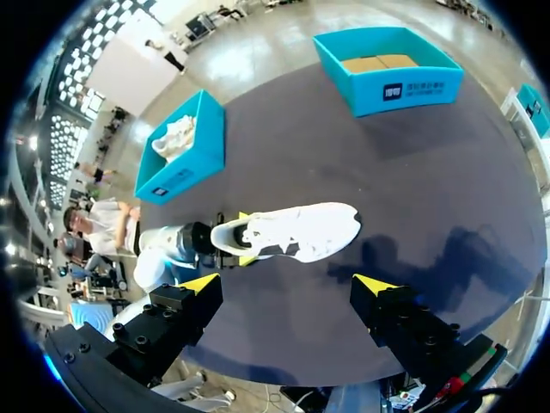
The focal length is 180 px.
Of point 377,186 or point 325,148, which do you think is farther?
point 325,148

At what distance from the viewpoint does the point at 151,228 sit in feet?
2.04

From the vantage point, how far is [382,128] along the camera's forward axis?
372 millimetres

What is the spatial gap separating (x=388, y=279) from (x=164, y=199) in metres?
0.76

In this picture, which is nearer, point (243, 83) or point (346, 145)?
point (346, 145)

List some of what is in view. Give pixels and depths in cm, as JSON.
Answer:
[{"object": "shoe", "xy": [296, 235], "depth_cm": 31.3}]

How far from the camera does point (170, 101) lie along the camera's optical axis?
9.461 ft

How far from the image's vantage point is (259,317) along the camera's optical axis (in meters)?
0.38

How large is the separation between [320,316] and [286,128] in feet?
1.57

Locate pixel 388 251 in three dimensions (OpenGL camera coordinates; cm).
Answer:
(20.5, -8.1, -31.8)

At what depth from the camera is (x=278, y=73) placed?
175.4cm

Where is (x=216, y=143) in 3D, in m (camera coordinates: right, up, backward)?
(-0.222, 0.213, -0.505)

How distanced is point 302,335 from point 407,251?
28.9 centimetres

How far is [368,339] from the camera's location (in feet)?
0.93

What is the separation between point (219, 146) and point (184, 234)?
1.011ft

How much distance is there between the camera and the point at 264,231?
32.2 cm

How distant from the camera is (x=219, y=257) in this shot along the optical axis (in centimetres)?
39.2

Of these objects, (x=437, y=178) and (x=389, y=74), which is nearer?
(x=389, y=74)
